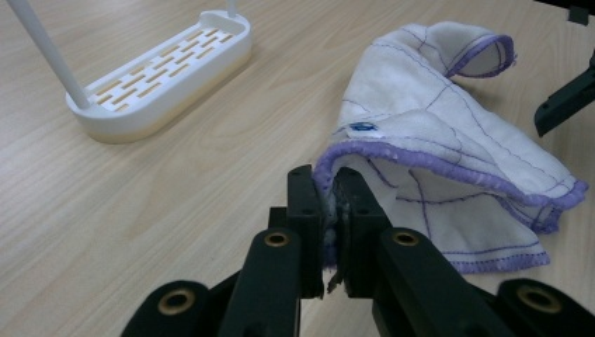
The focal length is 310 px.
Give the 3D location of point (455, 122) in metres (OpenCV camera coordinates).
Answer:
(0.096, -0.028, 0.184)

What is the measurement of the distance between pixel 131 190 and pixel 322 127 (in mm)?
139

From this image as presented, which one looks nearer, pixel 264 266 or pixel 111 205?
pixel 264 266

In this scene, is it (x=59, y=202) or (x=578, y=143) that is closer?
(x=59, y=202)

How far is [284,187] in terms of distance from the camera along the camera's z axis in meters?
0.20

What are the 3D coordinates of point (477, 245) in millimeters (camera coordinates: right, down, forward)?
(103, 44, 173)

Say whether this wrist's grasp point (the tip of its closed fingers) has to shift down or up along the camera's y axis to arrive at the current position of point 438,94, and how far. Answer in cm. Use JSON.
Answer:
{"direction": "up", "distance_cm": 5.5}

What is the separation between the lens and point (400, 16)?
1.173ft

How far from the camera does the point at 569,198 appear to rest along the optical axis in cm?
15.1

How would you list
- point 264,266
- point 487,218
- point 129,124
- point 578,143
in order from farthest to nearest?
point 578,143
point 129,124
point 487,218
point 264,266

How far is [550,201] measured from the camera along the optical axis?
0.15 meters

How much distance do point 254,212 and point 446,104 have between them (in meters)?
0.14

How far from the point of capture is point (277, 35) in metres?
0.32

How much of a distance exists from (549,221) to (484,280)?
61 mm

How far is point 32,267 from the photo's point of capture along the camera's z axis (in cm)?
15.8

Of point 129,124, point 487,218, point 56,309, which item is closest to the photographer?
point 56,309

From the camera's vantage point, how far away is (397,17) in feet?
1.17

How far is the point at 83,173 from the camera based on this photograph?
19.7cm

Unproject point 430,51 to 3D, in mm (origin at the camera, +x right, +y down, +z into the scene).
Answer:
(103, -91, 235)

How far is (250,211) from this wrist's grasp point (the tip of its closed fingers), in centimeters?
8.4

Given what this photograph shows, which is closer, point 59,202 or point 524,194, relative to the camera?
point 524,194

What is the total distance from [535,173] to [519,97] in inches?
5.84

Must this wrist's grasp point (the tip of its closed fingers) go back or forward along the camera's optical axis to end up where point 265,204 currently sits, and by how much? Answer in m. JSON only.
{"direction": "forward", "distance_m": 0.076}

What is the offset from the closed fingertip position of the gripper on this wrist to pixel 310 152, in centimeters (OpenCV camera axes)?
(0.0, -1.9, 10.5)

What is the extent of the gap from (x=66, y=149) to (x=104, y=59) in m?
0.11

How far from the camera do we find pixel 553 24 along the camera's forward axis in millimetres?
362

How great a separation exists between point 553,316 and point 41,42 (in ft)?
0.75
